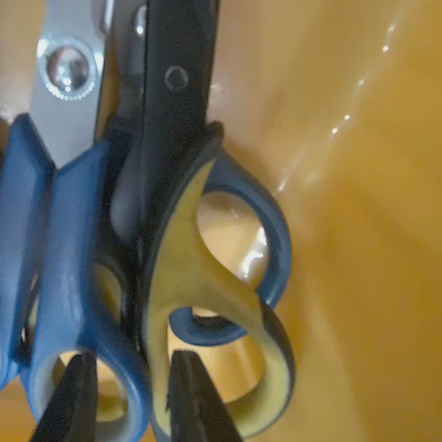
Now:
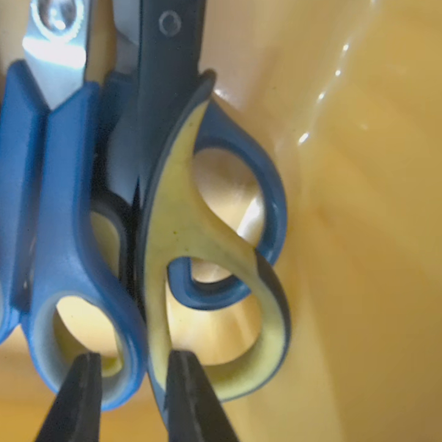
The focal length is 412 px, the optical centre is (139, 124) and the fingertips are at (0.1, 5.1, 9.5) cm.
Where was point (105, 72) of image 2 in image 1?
[107, 117]
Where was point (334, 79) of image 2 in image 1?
[343, 123]
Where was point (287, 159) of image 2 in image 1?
[292, 197]
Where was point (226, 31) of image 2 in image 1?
[233, 76]
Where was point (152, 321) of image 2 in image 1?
[155, 368]
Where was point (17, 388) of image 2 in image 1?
[16, 428]
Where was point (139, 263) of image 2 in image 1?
[141, 312]
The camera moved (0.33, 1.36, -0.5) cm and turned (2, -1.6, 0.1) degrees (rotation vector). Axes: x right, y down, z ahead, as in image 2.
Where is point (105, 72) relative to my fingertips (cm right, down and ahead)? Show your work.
In image 1: (107, 117)
Lens distortion: small
Without the rotation = (107, 117) rotated by (-2, 1.6, -0.1) degrees = (119, 131)
Shift in y = 131 - 72 = 59 px
Pixels from centre = 131 - 124 = 7 px
Depth = (focal length * move down - pixels from centre * move ahead) / shift = (412 * 1.36 - 7 * (-0.5)) / 59 = (560.32 - (-3.5)) / 59 = 563.82 / 59 = 9.6 cm
Right of the camera = (x - centre x) * depth / focal length = (105 - 139) * 9.6 / 412 = -0.8 cm
Down from the camera = (y - centre y) * depth / focal length = (72 - 124) * 9.6 / 412 = -1.2 cm
Offset = (right, down, depth) - fingertips = (-0.8, -1.2, 9.6) - (0.1, 5.1, 9.5) = (-0.9, -6.3, 0.1) cm
Would closing now pinch that exact spot? no
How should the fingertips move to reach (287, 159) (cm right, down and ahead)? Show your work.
In image 1: (292, 197)
Lens distortion: small
Without the rotation = (292, 197) rotated by (-2, 1.6, -0.1) degrees = (306, 213)
Shift in y = 213 - 159 = 54 px
Pixels from centre = 213 - 124 = 89 px
Depth = (focal length * move down - pixels from centre * move ahead) / shift = (412 * 1.36 - 89 * (-0.5)) / 54 = (560.32 - (-44.5)) / 54 = 604.82 / 54 = 11.2 cm
Right of the camera = (x - centre x) * depth / focal length = (287 - 139) * 11.2 / 412 = 4.0 cm
Down from the camera = (y - centre y) * depth / focal length = (159 - 124) * 11.2 / 412 = 1.0 cm
Offset = (right, down, depth) - fingertips = (4.0, 1.0, 11.2) - (0.1, 5.1, 9.5) = (3.9, -4.1, 1.7) cm
Would closing now pinch that exact spot? no
